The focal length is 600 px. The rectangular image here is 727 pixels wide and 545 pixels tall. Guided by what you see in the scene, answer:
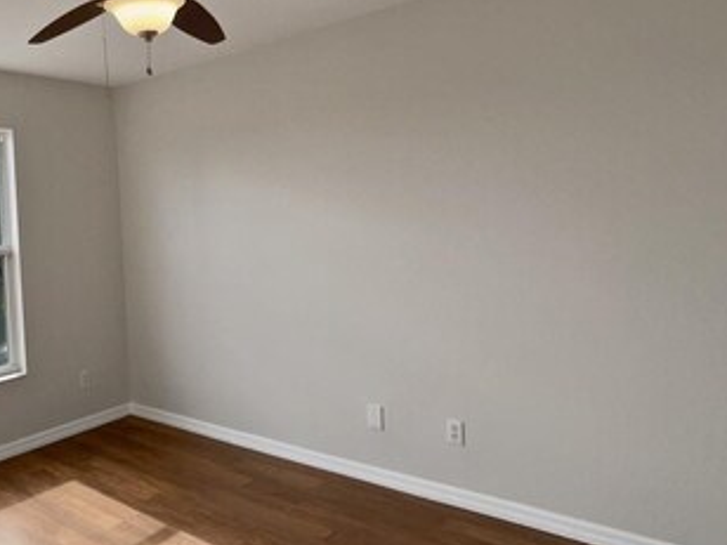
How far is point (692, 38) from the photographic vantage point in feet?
8.43

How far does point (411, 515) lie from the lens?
312cm

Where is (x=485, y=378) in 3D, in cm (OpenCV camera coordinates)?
(51, 48, 311)

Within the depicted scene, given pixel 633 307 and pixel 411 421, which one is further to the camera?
pixel 411 421

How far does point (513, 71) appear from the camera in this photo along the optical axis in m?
2.87

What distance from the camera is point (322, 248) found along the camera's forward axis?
344cm

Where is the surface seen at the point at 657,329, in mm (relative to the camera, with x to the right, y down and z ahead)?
(1084, 204, 2757)

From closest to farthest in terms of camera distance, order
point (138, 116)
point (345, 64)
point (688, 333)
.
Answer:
point (688, 333)
point (345, 64)
point (138, 116)

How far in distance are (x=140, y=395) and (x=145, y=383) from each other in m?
0.12

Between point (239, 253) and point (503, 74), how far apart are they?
5.87 feet

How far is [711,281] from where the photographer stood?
8.70ft

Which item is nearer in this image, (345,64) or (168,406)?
(345,64)

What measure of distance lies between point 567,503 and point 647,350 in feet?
2.54

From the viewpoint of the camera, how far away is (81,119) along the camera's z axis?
3.86 m

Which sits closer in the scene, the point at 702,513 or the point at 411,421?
the point at 702,513

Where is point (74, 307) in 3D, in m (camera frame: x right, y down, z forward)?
(-2.01, 0.25, 3.87)

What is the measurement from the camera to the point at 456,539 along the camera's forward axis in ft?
9.64

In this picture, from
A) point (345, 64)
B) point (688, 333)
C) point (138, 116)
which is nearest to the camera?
point (688, 333)

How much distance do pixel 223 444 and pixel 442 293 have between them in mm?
1771

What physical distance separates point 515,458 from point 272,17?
2.42 m

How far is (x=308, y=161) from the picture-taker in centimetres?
341

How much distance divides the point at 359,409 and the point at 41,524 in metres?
1.73

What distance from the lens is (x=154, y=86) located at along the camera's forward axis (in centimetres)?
388
